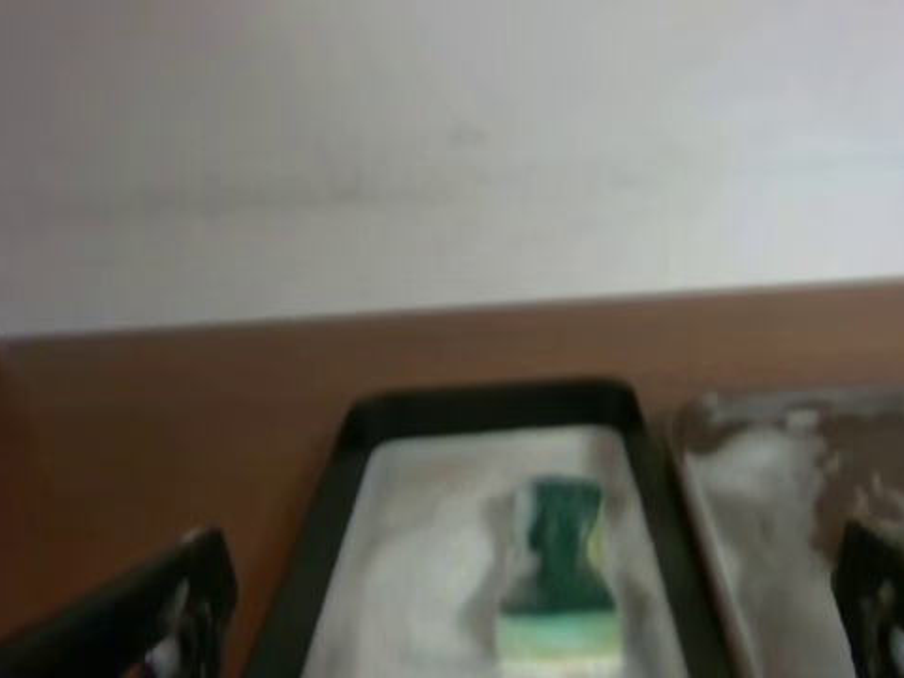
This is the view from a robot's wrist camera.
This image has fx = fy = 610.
Relative to where the gripper currently aims, the green sponge lies 10 mm to the right and 150 mm down.
The distance from the camera to the small tray @ (396, 417) is 422 mm.
For the fingers to line up with the small tray @ (396, 417), the hand should shift 97 mm to the left.
Looking through the camera, the green sponge is about 262 mm away.
